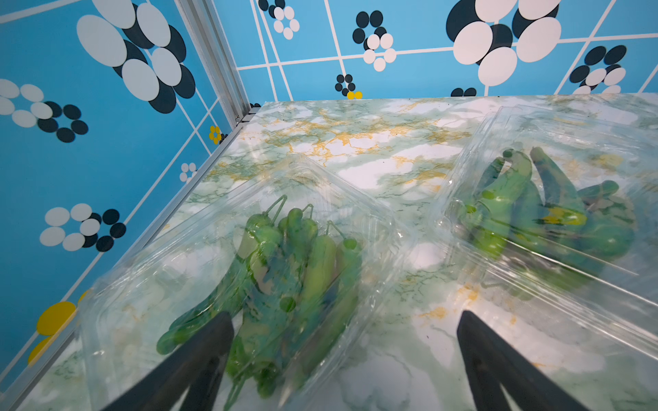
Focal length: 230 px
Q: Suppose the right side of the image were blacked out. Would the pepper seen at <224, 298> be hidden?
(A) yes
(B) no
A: B
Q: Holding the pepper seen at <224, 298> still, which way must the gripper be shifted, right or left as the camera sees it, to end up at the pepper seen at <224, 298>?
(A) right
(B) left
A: B
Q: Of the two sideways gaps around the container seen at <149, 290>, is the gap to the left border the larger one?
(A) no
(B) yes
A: A
